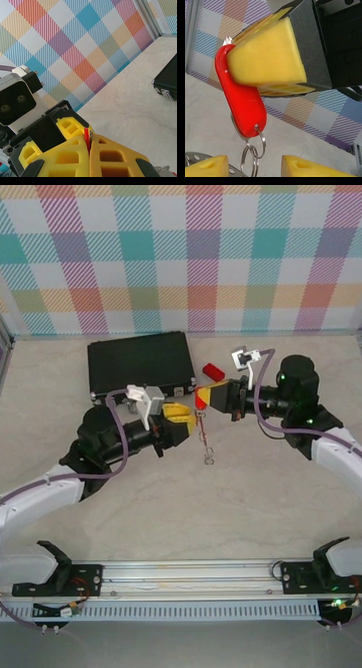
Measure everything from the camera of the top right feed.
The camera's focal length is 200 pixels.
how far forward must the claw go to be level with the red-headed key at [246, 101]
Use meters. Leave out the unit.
0.017
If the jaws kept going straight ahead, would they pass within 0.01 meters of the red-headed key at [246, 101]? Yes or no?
no
